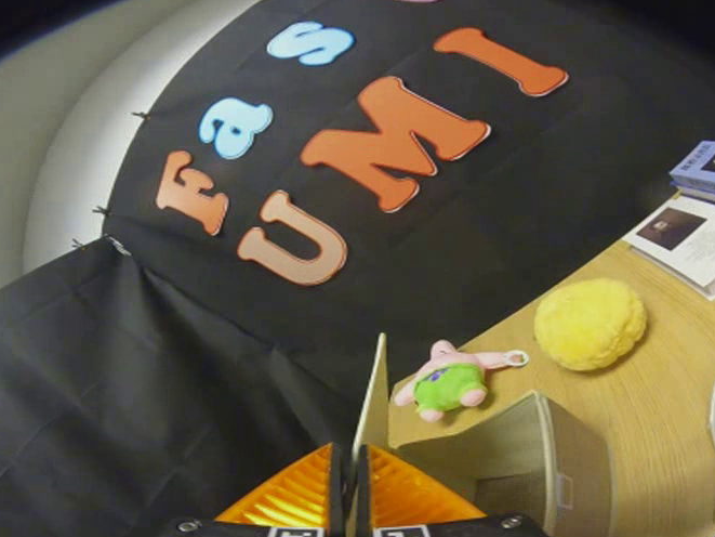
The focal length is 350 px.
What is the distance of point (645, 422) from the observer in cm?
24.9

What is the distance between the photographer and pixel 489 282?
840mm

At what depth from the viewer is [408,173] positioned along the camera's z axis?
0.793m

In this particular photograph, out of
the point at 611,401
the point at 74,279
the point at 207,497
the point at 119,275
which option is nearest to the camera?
the point at 611,401

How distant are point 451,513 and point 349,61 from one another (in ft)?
2.929

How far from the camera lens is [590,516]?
17.3 centimetres

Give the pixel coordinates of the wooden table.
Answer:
[676, 396]

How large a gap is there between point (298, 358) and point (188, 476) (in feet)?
1.877

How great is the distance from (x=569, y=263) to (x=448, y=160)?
0.391 metres

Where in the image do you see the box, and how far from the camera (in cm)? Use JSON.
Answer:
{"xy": [552, 462], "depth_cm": 19.3}

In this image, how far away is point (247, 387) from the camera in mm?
1015

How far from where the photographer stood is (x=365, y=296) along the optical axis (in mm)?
983

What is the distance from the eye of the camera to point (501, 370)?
580 mm

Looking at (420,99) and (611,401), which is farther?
(420,99)

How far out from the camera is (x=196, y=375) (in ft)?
2.976

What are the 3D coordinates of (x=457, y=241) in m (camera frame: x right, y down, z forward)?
(0.238, -0.078, 0.830)

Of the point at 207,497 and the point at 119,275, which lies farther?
the point at 119,275

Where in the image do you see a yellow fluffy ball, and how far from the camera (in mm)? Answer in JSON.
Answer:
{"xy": [590, 324], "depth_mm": 363}

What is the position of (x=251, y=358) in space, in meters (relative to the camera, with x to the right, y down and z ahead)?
(-0.344, 0.327, 1.071)

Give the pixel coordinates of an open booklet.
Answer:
[702,240]

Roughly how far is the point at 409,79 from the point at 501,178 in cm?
32.6
